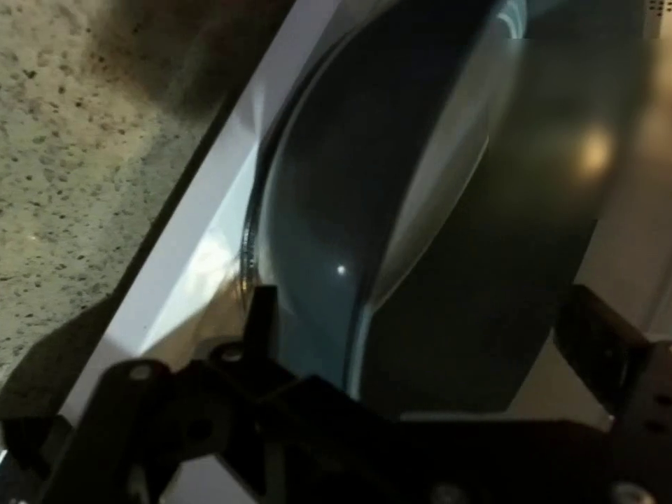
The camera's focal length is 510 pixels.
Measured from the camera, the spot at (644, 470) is 7.4 centimetres away.
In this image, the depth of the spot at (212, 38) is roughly 28.7 centimetres.
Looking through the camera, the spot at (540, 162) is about 37.9 centimetres away.
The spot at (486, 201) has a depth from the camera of 39.5 centimetres.
